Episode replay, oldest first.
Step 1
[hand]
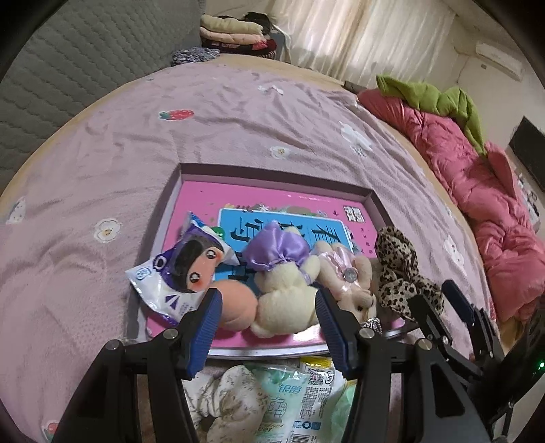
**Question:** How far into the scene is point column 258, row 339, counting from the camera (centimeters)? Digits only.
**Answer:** 16.8

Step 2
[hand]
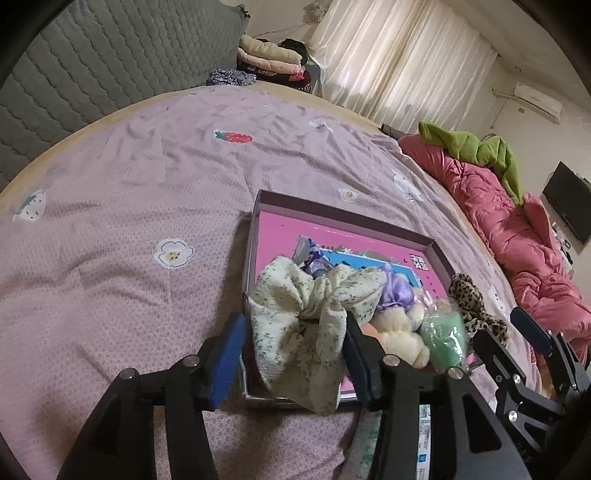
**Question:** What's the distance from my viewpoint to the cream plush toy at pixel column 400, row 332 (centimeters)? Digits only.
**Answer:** 16.5

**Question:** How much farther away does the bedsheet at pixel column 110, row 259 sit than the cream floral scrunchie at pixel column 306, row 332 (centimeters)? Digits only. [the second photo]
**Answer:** 2.6

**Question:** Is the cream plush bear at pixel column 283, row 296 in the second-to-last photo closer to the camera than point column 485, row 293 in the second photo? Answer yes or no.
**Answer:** yes

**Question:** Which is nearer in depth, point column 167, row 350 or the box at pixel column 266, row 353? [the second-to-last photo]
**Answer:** point column 167, row 350

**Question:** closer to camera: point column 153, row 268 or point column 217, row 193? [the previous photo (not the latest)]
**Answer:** point column 153, row 268

